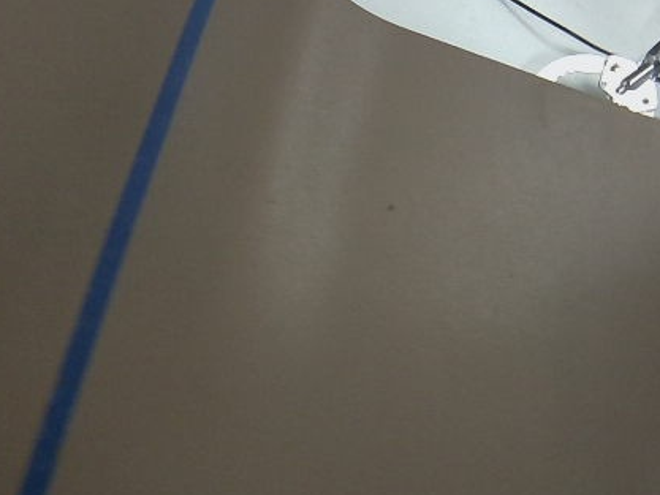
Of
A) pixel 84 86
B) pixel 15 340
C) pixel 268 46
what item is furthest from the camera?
pixel 268 46

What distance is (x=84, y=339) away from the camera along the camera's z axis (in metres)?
0.316

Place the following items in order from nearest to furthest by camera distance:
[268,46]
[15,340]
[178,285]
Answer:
[15,340] → [178,285] → [268,46]

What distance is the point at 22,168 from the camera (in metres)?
0.337

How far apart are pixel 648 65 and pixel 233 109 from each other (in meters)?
0.363

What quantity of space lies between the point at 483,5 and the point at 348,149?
276 millimetres

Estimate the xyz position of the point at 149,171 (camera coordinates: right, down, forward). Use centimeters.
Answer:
(-8.4, -3.6, 35.0)

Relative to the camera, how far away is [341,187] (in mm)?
370

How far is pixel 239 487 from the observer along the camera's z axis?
30.9 centimetres

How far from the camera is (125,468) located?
0.989 ft

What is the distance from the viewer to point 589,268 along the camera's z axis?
0.388 metres

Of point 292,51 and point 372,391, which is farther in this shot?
point 292,51

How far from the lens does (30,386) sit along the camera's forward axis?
1.000 feet

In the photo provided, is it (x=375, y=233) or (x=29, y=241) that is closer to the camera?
(x=29, y=241)

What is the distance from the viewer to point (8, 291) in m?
0.316

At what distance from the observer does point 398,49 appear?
41.0 cm

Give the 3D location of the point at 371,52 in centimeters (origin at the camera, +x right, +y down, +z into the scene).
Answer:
(2.3, -10.8, 40.5)

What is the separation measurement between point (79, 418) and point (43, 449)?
0.67 inches

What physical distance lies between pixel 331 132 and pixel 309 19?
2.77 inches

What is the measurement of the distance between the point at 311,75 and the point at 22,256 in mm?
167

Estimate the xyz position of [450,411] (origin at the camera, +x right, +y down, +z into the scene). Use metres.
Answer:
(0.056, 0.076, 0.341)

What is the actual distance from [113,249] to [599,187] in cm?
26.2
